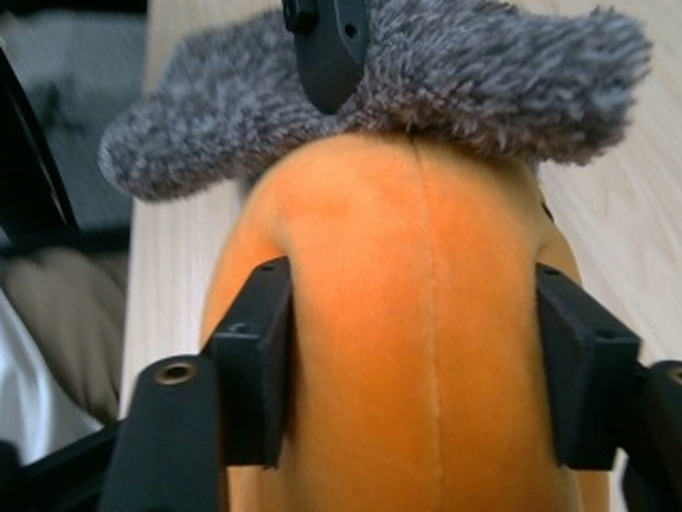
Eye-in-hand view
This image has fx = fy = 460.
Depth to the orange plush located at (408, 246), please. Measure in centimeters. About 7.8 centimeters
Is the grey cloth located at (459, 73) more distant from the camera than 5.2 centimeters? Yep
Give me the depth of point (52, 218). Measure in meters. About 0.460 meters
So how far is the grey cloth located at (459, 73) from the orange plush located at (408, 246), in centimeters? About 3.7 centimeters
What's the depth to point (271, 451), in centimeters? About 7.3 centimeters
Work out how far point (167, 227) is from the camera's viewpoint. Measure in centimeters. About 23.6 centimeters
